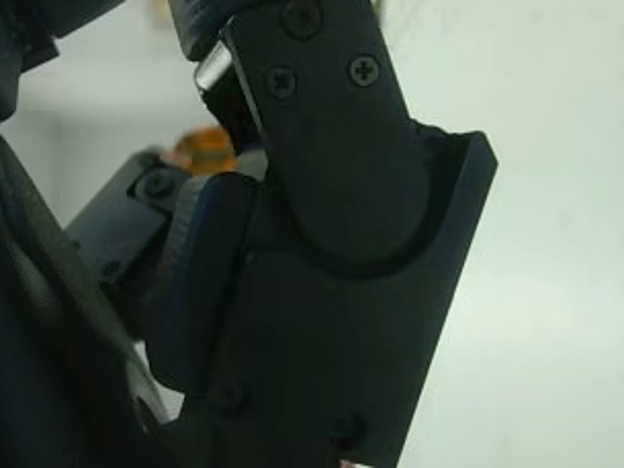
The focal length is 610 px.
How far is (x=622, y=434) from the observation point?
222 mm

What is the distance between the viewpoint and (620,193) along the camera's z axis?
23.1cm

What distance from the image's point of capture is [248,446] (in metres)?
0.074

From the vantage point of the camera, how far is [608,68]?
0.242m

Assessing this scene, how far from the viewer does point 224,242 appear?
0.074m

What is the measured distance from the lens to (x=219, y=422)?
0.073 metres

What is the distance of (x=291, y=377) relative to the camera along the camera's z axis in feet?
0.246
